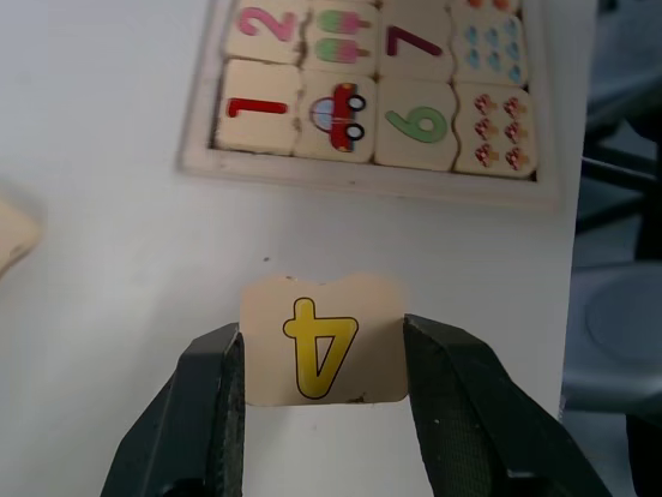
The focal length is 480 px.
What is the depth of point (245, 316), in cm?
10.0
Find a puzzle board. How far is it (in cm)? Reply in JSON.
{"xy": [402, 96], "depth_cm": 16.8}
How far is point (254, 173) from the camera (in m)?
0.16
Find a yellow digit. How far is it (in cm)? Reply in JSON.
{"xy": [317, 375], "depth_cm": 9.7}
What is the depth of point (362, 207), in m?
0.16
